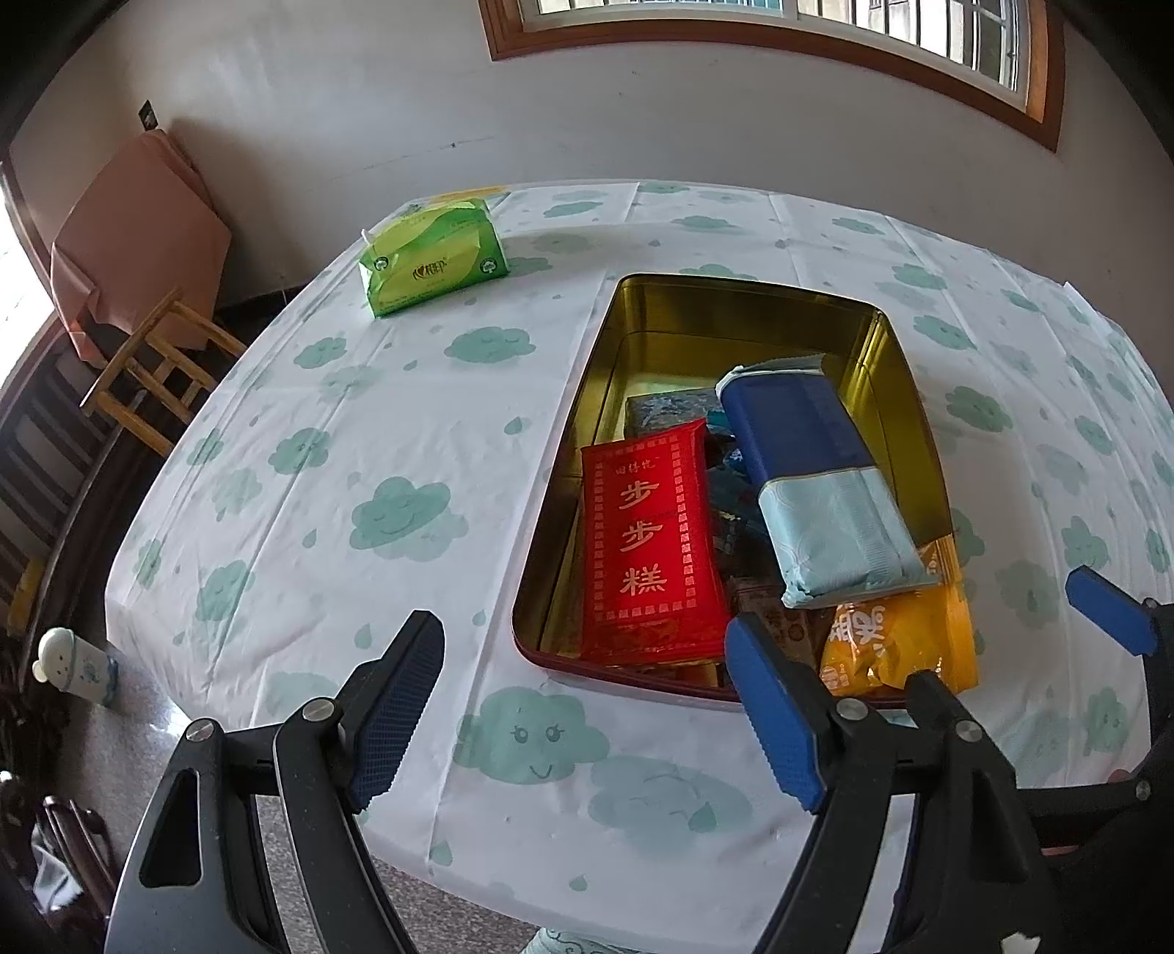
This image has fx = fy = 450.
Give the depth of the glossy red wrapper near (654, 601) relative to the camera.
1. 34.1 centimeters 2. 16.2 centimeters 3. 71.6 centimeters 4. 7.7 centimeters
2.
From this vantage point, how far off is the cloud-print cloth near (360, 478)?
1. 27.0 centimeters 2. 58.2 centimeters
1.
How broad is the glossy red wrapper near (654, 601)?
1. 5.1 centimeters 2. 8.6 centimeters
1.
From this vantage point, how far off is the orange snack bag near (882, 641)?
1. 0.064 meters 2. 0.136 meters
2.
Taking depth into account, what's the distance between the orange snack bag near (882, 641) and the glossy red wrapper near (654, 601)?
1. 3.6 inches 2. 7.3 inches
1.
